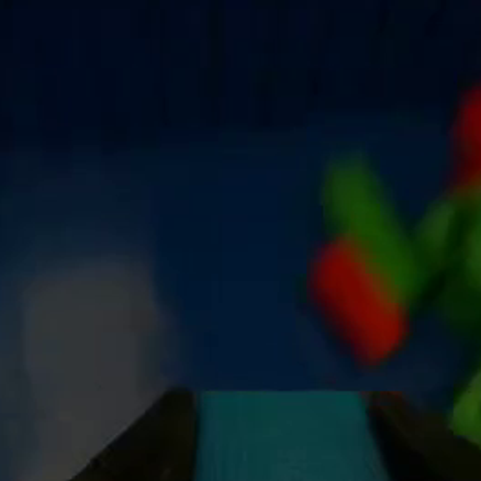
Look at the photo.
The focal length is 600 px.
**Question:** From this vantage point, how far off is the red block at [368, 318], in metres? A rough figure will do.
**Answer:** It's 0.32 metres away.

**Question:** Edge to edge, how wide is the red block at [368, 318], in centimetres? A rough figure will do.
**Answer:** Around 3 centimetres, I'd say.

